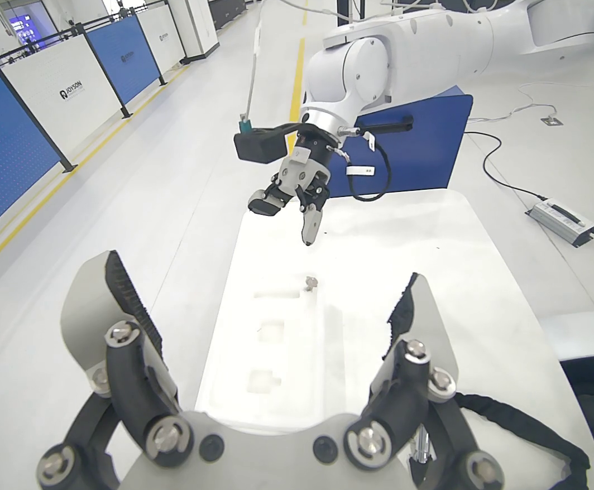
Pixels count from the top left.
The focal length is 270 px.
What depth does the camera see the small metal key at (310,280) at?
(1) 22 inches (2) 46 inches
(1)
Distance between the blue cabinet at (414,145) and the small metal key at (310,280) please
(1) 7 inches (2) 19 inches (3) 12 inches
(2)
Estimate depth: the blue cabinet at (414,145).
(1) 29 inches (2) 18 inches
(1)
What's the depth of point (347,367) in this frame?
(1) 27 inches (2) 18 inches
(2)
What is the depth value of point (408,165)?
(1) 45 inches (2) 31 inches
(2)
